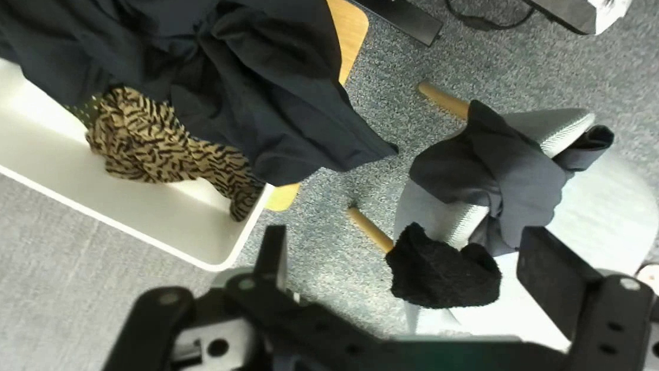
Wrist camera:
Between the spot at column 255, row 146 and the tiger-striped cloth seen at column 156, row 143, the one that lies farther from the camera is the tiger-striped cloth seen at column 156, row 143.
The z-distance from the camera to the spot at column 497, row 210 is 52.6 cm.
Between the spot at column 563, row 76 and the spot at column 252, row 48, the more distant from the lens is the spot at column 563, row 76.
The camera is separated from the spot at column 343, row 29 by 59.0 cm.
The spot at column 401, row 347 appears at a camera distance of 9.2 cm.
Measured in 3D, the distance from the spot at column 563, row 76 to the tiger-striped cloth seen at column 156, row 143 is 127.0 cm.
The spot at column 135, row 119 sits 54.0 cm from the camera.
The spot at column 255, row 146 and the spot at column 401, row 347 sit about 39.3 cm from each other.
